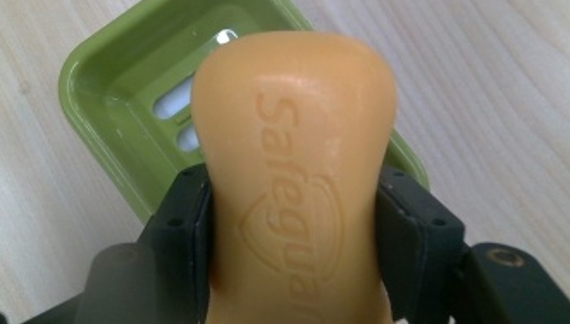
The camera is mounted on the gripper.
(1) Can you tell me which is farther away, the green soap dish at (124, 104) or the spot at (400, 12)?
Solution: The spot at (400, 12)
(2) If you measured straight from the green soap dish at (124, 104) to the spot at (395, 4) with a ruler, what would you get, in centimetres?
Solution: 13.2 cm
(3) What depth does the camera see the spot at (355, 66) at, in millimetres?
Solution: 78 mm
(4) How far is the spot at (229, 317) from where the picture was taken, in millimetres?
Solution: 82 mm
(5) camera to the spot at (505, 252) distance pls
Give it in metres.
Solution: 0.070 m
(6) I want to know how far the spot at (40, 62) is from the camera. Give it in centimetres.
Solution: 16.7 cm
